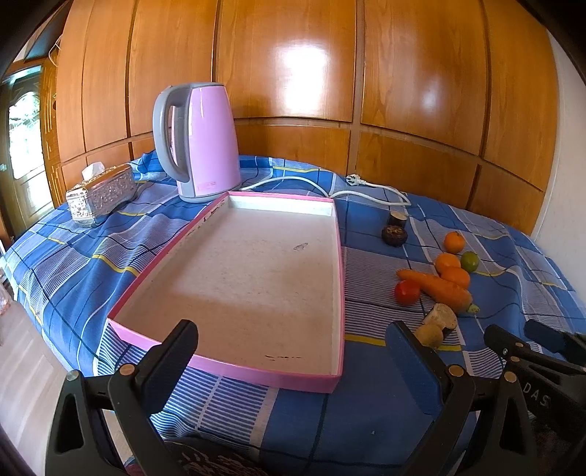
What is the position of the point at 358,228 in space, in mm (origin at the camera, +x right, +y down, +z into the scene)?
(110, -43, 356)

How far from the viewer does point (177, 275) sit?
23.2 cm

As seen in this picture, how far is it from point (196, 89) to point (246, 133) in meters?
0.254

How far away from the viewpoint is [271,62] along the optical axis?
0.419 meters

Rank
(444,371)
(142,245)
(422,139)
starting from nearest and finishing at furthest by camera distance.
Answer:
(444,371) < (142,245) < (422,139)

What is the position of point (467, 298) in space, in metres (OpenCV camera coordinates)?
(0.195, 0.048, 0.190)

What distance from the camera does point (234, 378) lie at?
5.23 inches

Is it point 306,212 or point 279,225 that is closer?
point 279,225

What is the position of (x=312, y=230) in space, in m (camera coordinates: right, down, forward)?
(0.032, -0.036, 0.328)

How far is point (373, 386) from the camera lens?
0.141 m

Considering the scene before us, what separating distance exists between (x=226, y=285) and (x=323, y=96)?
1.672 ft

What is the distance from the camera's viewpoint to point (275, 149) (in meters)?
0.560

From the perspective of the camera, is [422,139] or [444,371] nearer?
[444,371]

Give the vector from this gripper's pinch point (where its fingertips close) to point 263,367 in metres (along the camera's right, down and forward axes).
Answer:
(-0.020, 0.048, 0.022)

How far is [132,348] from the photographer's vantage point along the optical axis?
15.3 cm

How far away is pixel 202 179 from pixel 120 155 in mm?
605

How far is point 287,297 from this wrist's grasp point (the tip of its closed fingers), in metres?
0.085

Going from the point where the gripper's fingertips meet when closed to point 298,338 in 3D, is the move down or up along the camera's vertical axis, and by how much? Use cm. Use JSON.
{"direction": "down", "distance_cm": 3.4}

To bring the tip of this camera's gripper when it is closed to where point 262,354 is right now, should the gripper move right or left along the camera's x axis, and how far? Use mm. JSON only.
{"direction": "left", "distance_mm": 22}

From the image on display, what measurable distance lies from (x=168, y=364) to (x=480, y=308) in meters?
0.323

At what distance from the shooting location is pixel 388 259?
291 mm

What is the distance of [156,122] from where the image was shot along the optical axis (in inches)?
10.89

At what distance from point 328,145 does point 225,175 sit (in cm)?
28.5

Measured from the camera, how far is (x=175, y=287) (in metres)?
0.216

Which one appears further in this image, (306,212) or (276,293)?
(306,212)

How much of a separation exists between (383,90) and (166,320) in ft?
2.060

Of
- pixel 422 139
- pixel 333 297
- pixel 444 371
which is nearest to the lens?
pixel 444 371
